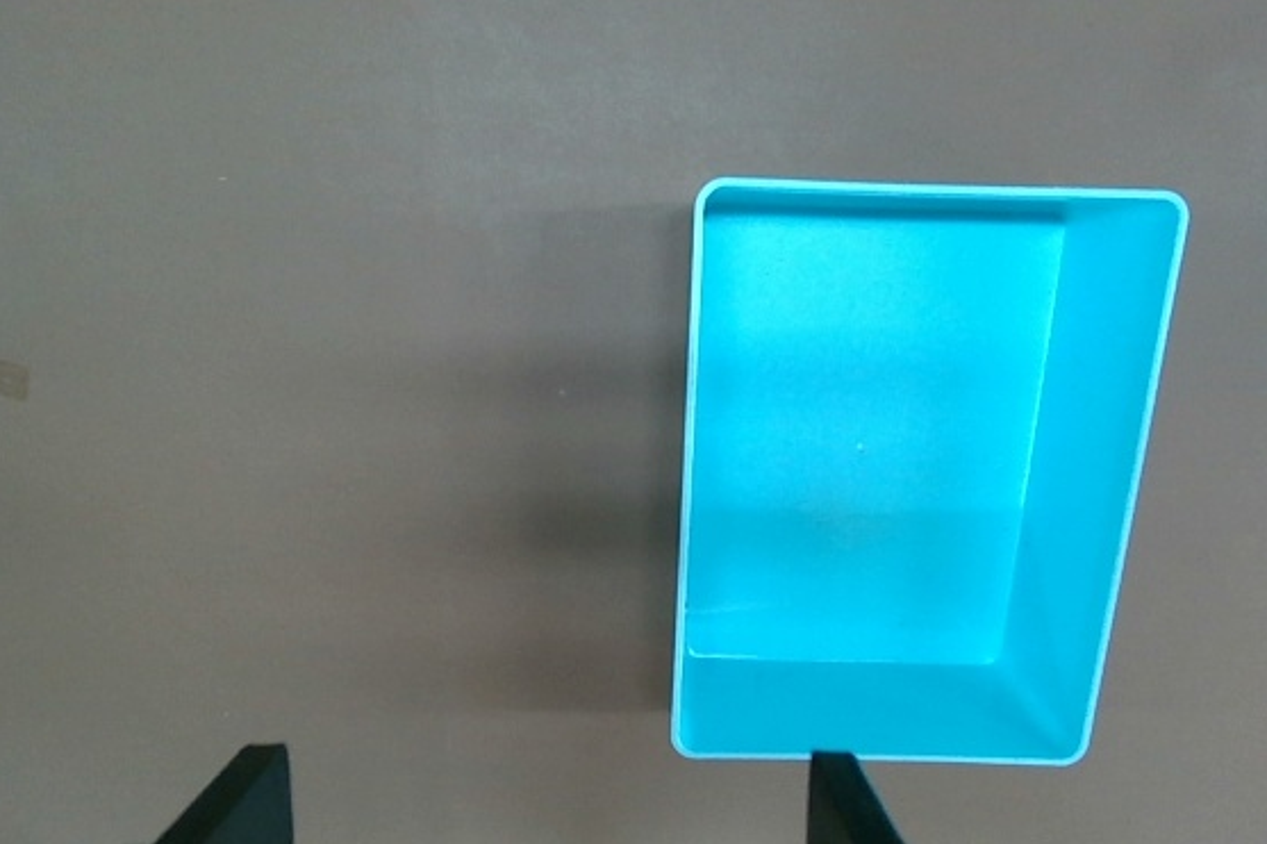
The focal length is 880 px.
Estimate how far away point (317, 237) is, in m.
0.528
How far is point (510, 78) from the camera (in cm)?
50.4
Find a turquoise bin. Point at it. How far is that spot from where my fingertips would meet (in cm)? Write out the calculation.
Where the fingertips would meet: pixel (559, 772), depth ≈ 16.4 cm
Turquoise bin: pixel (922, 362), depth ≈ 54.6 cm
Ahead = object depth − fingertip depth = 54.6 − 16.4 = 38.2 cm
Right of the fingertips ≈ 20.0 cm
Down from the fingertips ≈ -11.5 cm
Distance = √(ahead² + right² + down²) = √(38.2² + 20.0² + (-11.5)²) = 44.6 cm
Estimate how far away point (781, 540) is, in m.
0.580
